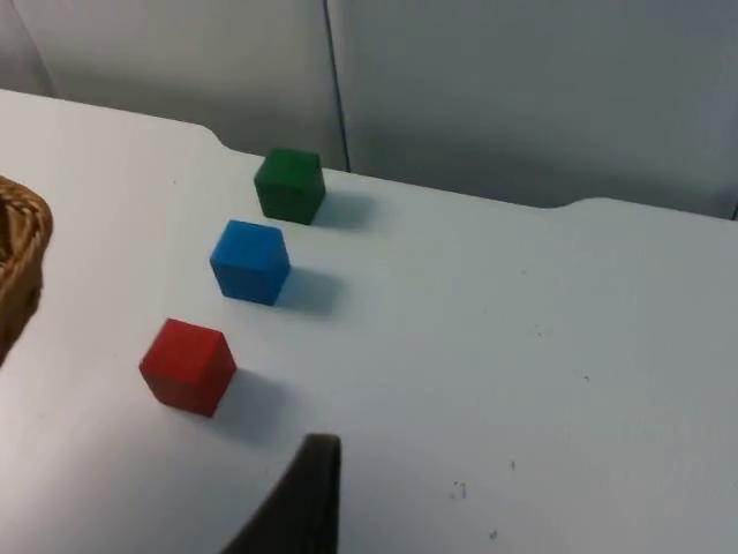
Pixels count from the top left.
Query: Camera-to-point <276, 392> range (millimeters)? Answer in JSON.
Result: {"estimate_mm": 569}
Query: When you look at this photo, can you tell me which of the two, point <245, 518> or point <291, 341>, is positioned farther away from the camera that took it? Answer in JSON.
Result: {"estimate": "point <291, 341>"}
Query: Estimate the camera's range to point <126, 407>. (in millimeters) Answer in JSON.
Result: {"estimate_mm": 571}
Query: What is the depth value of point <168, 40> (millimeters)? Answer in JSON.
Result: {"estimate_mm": 782}
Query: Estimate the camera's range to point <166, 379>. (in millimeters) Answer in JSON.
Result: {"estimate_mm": 530}
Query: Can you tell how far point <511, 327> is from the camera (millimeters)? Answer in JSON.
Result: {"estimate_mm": 595}
